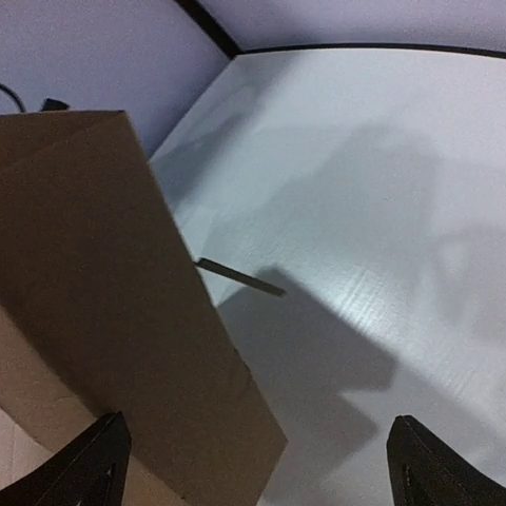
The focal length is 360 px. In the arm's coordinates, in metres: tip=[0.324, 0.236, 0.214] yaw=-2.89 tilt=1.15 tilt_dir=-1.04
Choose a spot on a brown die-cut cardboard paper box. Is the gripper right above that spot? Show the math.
Brown die-cut cardboard paper box: pixel (71, 297)
Going straight down, the gripper lands at: (402, 451)
Error right in the picture ≈ -0.028 m
Error up in the picture ≈ 0.030 m
Picture right, in the arm's axes = (cos(yaw), sin(yaw)) = (cos(-2.89), sin(-2.89)) = (-0.969, -0.249)
Picture up, in the arm's axes = (-sin(yaw), cos(yaw)) = (0.249, -0.969)
Move = error right × picture right + error up × picture up = -0.028 × (-0.969, -0.249) + 0.030 × (0.249, -0.969) = (0.035, -0.022) m
Goal = tip + move = (0.324, 0.236) + (0.035, -0.022) = (0.359, 0.214) m
Length of the move = √(0.035² + (-0.022)²) = 0.041 m
Lined up (within 0.02 m)? 0.041 ≥ 0.02, so no
